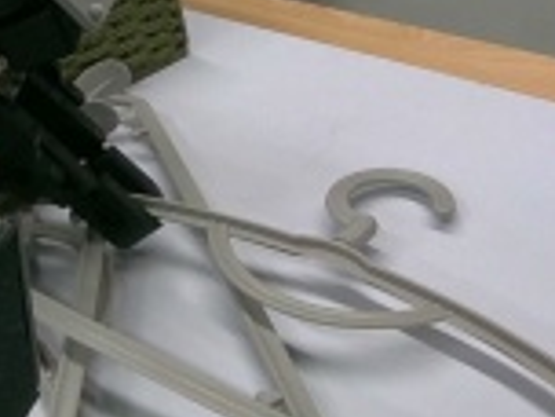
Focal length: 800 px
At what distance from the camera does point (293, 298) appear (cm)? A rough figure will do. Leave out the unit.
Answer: 36
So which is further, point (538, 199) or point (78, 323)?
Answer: point (538, 199)
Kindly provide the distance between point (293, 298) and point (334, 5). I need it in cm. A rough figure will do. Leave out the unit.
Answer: 158
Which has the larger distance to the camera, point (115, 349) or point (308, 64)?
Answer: point (308, 64)
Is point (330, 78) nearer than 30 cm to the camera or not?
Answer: nope
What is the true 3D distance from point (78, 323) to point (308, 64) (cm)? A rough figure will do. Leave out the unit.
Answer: 29
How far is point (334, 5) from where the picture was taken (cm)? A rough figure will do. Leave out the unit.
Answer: 185
